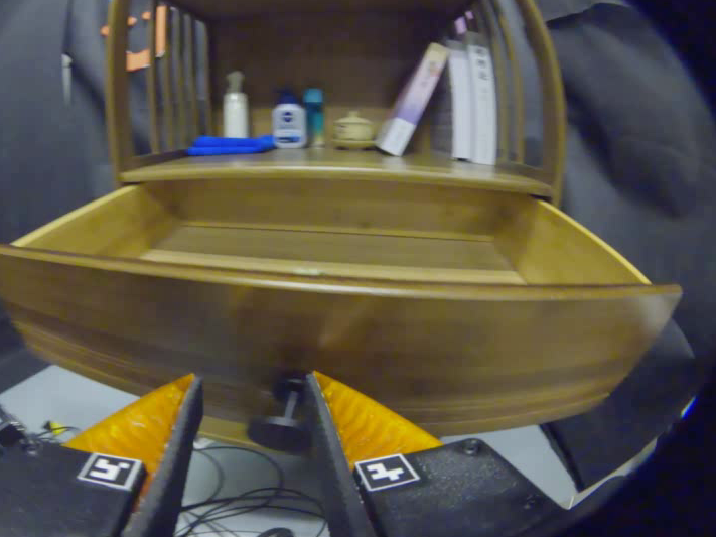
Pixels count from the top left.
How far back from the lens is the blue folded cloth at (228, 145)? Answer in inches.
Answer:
19.1 inches
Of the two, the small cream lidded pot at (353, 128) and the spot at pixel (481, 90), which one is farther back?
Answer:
the small cream lidded pot at (353, 128)
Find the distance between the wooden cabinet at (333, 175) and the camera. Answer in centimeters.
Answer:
32.2 centimeters
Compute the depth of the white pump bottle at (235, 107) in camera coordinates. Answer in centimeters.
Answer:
53.1 centimeters
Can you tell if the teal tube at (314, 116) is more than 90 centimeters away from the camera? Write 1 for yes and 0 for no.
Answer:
0
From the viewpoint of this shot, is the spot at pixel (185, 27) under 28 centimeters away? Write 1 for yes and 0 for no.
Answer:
0
